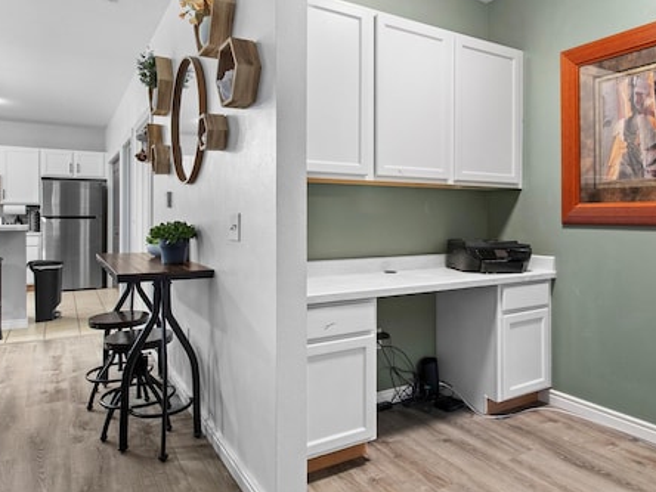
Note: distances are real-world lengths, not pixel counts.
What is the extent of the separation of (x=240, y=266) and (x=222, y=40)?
0.98 m

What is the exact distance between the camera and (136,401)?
3093 mm

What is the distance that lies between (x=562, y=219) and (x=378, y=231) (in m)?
1.06

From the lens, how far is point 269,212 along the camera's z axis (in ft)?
5.98

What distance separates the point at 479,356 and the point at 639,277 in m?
0.92

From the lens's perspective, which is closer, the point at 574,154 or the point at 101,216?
the point at 574,154

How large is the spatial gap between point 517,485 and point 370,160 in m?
1.58

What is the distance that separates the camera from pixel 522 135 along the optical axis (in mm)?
3053

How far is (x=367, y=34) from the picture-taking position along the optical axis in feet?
8.06

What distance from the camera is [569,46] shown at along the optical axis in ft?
9.02

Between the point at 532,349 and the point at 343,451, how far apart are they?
4.18 feet

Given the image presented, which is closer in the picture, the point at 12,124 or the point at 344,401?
the point at 344,401

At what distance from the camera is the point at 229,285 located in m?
2.25

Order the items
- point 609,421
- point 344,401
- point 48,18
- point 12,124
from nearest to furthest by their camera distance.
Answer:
1. point 344,401
2. point 609,421
3. point 48,18
4. point 12,124

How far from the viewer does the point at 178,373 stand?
337 cm

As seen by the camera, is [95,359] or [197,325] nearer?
[197,325]

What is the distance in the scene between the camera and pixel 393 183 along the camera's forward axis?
8.99ft

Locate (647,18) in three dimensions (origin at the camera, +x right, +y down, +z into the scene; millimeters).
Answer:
(1589, -1130, 2369)

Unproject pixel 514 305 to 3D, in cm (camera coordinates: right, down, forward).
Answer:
(103, 32, 275)

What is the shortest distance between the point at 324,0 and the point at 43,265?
4470 mm

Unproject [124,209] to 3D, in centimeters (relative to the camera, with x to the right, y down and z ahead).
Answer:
(-221, -41, 564)

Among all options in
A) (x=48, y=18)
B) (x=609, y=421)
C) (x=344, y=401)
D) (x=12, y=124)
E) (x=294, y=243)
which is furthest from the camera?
(x=12, y=124)

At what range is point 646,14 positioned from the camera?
7.79 feet
